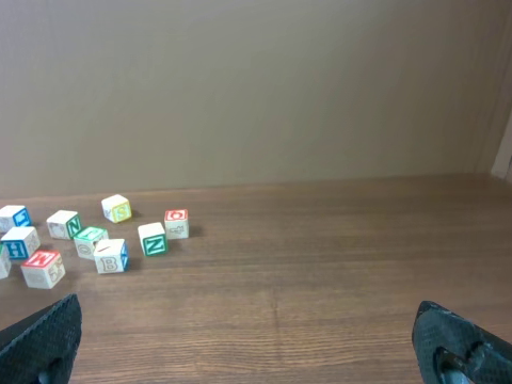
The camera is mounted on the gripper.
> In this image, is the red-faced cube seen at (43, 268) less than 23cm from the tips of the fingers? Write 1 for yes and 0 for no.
0
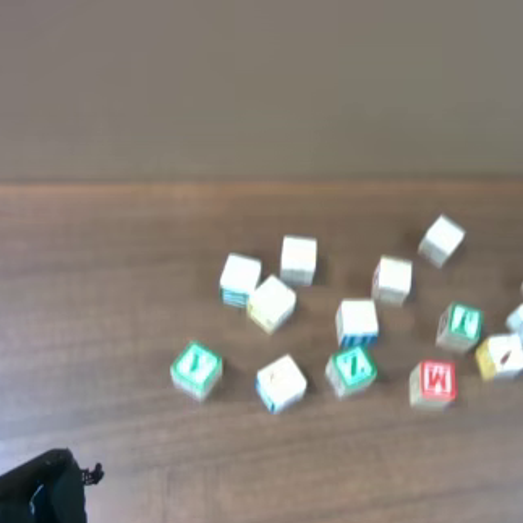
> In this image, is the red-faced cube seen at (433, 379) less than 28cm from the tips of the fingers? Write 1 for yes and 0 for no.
0
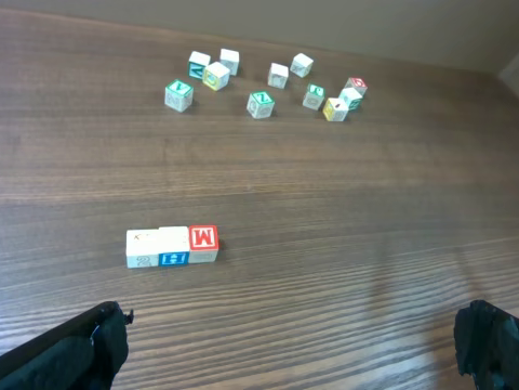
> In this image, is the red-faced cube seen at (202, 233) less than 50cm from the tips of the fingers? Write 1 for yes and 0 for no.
1
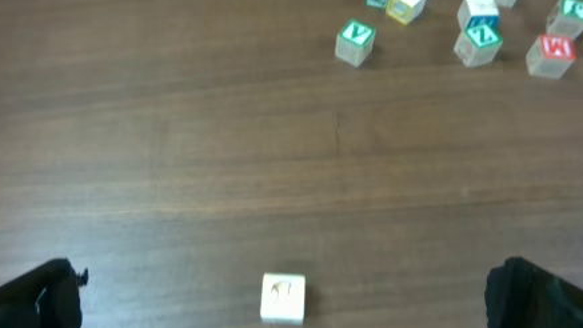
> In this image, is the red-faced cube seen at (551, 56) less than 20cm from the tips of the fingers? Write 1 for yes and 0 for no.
0
